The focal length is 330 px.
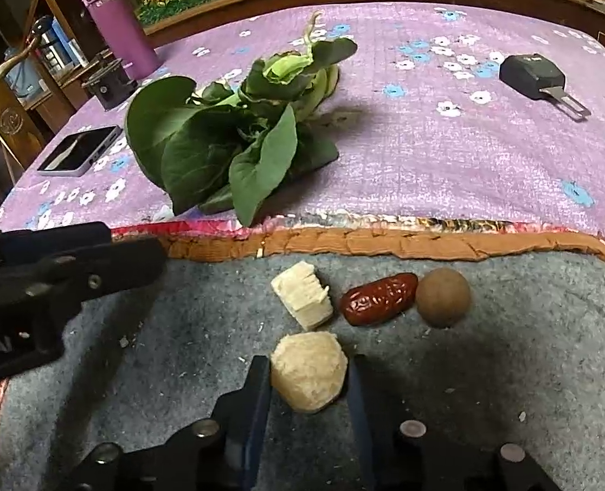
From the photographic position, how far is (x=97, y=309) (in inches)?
6.65

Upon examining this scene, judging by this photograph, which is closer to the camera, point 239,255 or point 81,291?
point 81,291

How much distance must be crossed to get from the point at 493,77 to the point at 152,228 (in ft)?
0.98

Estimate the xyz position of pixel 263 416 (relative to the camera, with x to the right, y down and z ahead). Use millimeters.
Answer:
(-12, 50, 89)

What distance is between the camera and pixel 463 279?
112mm

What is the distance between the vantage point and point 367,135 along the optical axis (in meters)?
0.21

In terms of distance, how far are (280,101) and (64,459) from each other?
22.1cm

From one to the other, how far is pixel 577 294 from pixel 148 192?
0.28 m

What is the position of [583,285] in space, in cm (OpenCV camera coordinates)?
(12.1, 1.3, 10.6)

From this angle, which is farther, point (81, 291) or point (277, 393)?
point (277, 393)

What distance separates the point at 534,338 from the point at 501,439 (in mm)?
43

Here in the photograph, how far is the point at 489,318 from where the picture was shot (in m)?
0.12

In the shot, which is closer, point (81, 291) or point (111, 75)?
point (81, 291)

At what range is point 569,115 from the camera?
0.19 m

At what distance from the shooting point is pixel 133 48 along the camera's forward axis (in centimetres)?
42.2

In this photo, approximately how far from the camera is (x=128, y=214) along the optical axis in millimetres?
221

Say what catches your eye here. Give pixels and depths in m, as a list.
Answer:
- grey felt mat (500, 387): 0.101 m
- round brown fruit (443, 296): 0.110 m
- red date (381, 299): 0.121 m
- pale rounded chunk (309, 379): 0.107 m

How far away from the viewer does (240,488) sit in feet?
0.19
